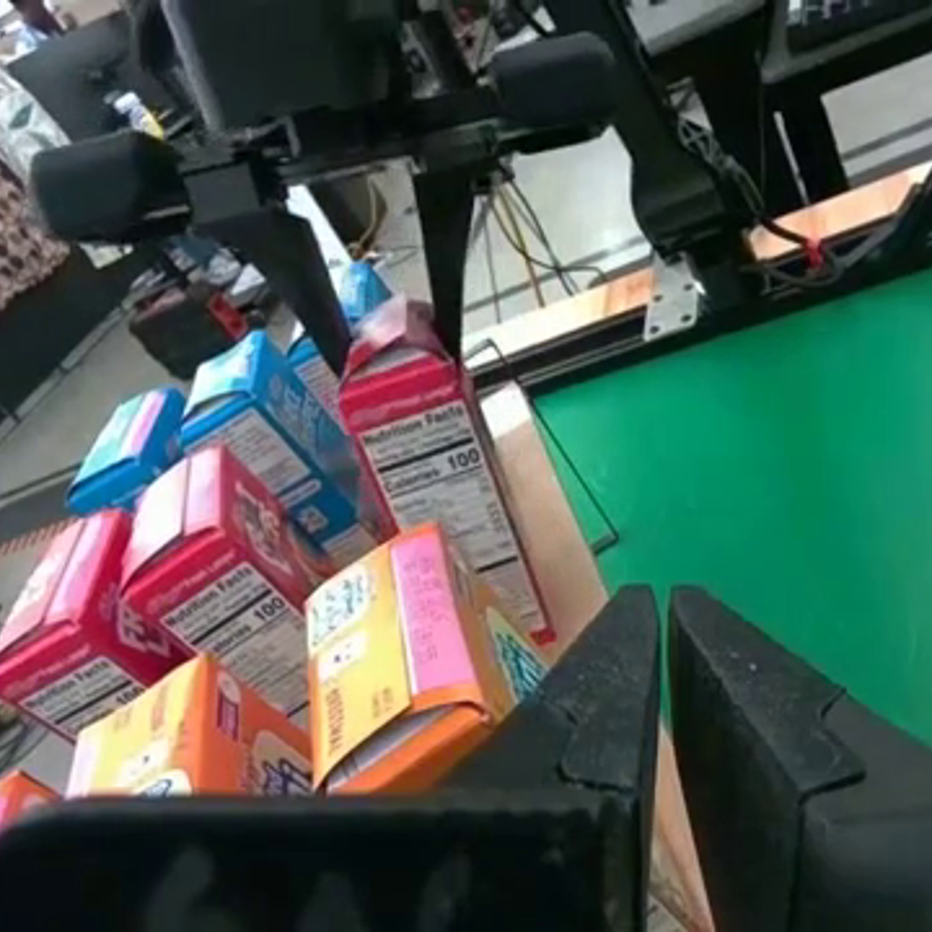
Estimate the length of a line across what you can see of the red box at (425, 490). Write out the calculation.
Real size ≈ 4.4 cm
Opposite edges: (383, 509), (497, 460)
Size in the image = √((497 - 383)² + (509 - 460)²) = 124 px
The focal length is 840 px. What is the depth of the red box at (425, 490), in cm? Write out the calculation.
Distance from the camera = focal length × real size / size in the image = 840 × 4.4 / 124 = 29.8 cm
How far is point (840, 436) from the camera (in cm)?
57.0
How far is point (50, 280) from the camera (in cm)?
546.7
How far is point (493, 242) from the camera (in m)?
3.58
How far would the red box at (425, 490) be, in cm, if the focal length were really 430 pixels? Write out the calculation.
Distance from the camera = focal length × real size / size in the image = 430 × 4.4 / 124 = 15.3 cm
